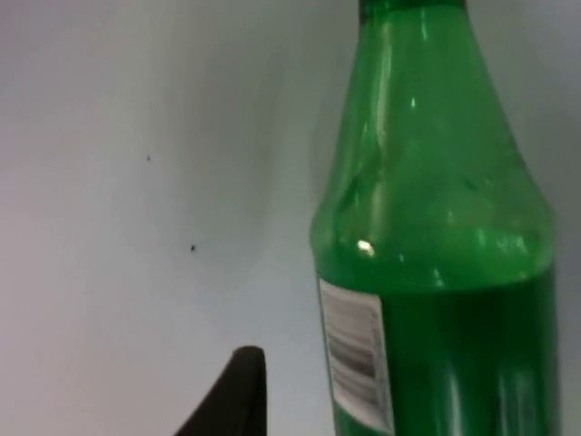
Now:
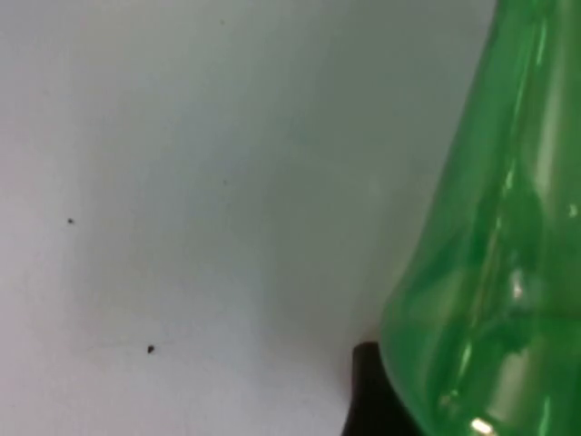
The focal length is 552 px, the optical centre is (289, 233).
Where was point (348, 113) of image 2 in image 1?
[327, 101]
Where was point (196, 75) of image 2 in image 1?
[238, 75]
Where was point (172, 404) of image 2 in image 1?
[211, 286]
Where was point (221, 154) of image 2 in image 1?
[250, 124]
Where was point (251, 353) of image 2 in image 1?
[263, 253]
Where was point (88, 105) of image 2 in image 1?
[173, 91]
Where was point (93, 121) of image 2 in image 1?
[175, 101]
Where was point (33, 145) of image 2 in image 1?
[138, 114]
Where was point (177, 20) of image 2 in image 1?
[229, 43]
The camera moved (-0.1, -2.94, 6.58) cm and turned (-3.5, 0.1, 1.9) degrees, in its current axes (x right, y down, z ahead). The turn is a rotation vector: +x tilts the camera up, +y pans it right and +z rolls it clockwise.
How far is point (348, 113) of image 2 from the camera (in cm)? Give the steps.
In image 1: (327, 101)
Lens distortion: small
Corrected for the turn = (327, 101) rotated by (3.5, -0.1, -1.9) degrees = (322, 64)
Shift in y = 64 - 113 = -49 px
Pixels from centre = 64 - 233 = -169 px
Depth = (focal length * move down - pixels from centre * move ahead) / shift = (552 * (-2.94) - (-169) * 6.58) / (-49) = (-1622.88 - (-1112.02)) / (-49) = -510.86 / (-49) = 10.4 cm
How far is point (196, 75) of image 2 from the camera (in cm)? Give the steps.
In image 1: (238, 75)
Lens distortion: small
Corrected for the turn = (238, 75) rotated by (3.5, -0.1, -1.9) degrees = (230, 40)
Shift in y = 40 - 75 = -35 px
Pixels from centre = 40 - 233 = -193 px
Depth = (focal length * move down - pixels from centre * move ahead) / shift = (552 * (-2.94) - (-193) * 6.58) / (-35) = (-1622.88 - (-1269.94)) / (-35) = -352.94 / (-35) = 10.1 cm
